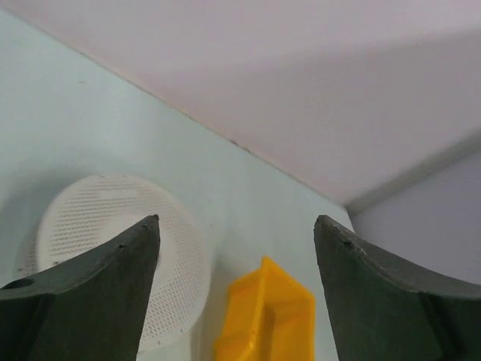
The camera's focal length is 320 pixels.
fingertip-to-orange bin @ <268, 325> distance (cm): 42.9
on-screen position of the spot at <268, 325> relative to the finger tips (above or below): below
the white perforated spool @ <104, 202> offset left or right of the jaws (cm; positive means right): -14.6
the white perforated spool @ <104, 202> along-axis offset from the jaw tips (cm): 12.5
